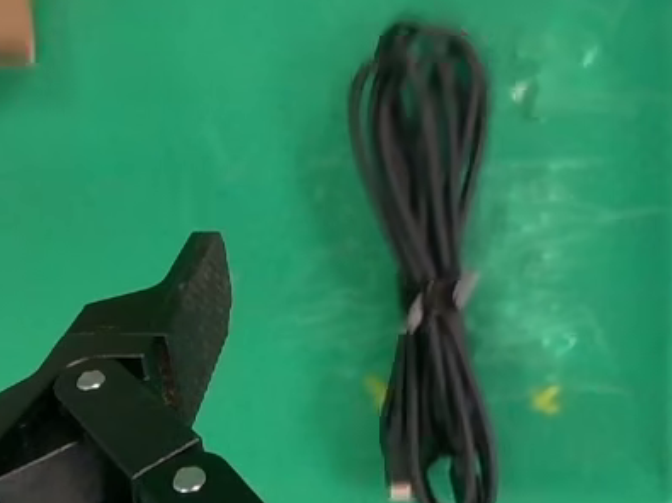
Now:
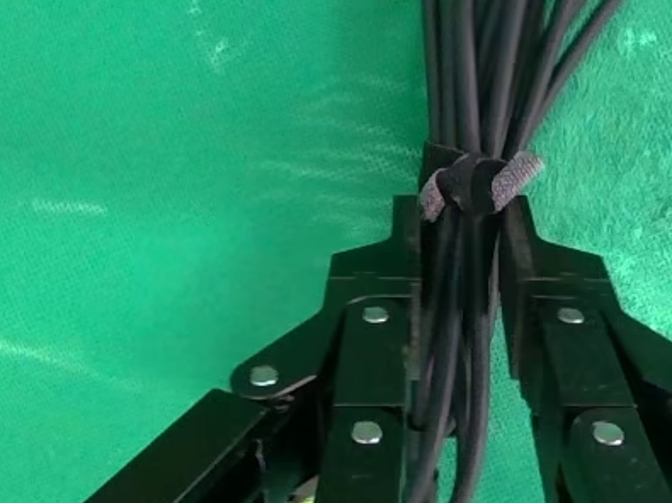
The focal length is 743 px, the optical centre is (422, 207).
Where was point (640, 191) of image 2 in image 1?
[501, 261]
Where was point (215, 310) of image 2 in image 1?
[280, 421]
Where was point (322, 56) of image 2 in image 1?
[282, 249]
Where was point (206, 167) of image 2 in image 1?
[242, 337]
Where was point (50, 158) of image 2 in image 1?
hidden
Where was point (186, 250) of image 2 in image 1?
[249, 391]
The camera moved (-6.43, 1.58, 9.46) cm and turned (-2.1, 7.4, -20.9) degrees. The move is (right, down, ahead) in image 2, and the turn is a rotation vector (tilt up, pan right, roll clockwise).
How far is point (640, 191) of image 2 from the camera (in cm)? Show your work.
In image 1: (501, 261)
Lens distortion: small
Without the rotation = (501, 261) rotated by (2.1, -7.4, 20.9) degrees = (387, 241)
Parallax in x = 387 − 640 = -253 px
Pixels from centre = 387 − 422 = -35 px
Depth = (focal length × move right − pixels from centre × move ahead) ÷ parallax = (743 × (-6.43) − (-35) × 9.46) ÷ (-253) = (-4777.49 − (-331.1)) ÷ (-253) = -4446.39 ÷ (-253) = 17.6 cm
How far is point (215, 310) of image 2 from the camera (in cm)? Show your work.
In image 1: (280, 421)
Lens distortion: small
Without the rotation = (280, 421) rotated by (2.1, -7.4, 20.9) degrees = (116, 316)
Parallax in x = 116 − 215 = -99 px
Pixels from centre = 116 − 422 = -306 px
Depth = (focal length × move right − pixels from centre × move ahead) ÷ parallax = (743 × (-6.43) − (-306) × 9.46) ÷ (-99) = (-4777.49 − (-2894.76)) ÷ (-99) = -1882.73 ÷ (-99) = 19.0 cm
